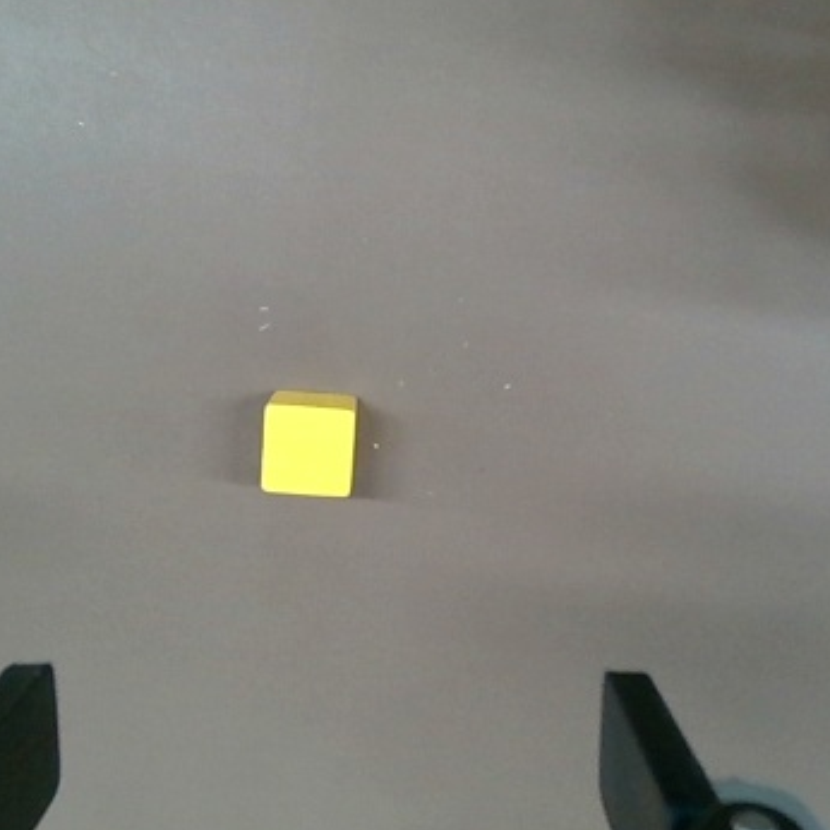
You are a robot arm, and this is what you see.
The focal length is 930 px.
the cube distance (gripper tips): 346 millimetres
